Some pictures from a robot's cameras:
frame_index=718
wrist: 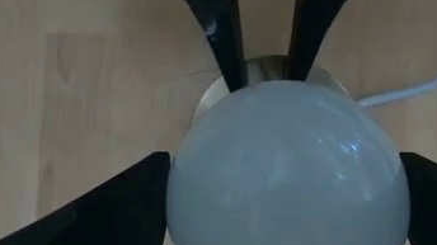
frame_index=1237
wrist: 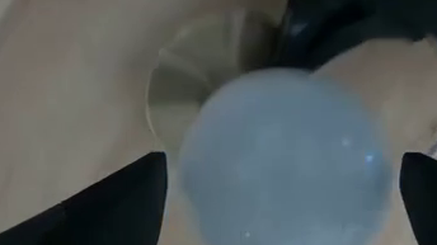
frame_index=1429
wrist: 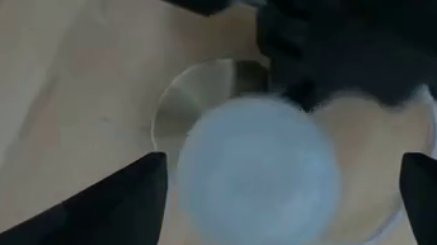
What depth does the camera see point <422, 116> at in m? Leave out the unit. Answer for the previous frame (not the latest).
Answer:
0.262
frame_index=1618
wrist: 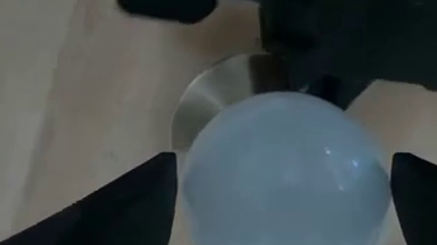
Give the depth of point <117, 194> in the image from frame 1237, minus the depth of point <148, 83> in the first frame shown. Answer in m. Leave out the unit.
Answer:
-0.169
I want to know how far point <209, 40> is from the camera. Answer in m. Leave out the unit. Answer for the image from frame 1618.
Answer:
0.245
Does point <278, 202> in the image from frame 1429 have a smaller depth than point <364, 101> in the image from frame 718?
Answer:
yes
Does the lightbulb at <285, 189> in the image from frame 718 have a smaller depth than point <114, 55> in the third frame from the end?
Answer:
yes
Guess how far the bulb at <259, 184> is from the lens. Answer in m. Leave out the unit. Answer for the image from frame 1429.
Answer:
0.146
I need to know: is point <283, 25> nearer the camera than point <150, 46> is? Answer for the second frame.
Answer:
yes
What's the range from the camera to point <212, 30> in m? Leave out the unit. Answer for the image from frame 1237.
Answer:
0.238
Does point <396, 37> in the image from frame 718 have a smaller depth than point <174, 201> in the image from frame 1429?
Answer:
yes
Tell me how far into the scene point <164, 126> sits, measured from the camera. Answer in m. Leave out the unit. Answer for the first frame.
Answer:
0.251
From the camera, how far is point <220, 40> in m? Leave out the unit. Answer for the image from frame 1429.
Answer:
0.277
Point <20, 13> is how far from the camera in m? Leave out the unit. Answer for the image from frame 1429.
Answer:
0.266
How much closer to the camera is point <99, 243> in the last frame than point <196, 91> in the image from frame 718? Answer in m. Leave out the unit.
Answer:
0.182
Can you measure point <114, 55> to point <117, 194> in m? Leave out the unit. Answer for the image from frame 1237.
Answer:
0.170
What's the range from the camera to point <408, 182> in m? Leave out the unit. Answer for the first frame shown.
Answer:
0.094
